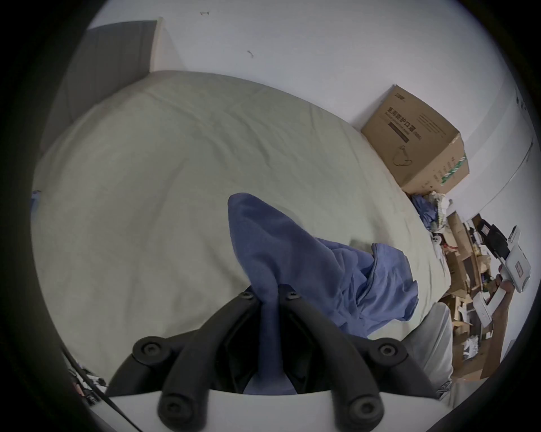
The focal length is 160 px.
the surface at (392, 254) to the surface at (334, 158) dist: 33.7 centimetres
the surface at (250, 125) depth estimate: 38.9 centimetres
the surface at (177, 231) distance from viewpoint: 18.9 centimetres
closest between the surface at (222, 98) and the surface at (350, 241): the surface at (350, 241)
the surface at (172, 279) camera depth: 15.8 centimetres
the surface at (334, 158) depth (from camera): 46.4 centimetres
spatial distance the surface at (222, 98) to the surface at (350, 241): 58.7 centimetres
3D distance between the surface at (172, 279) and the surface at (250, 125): 40.4 centimetres
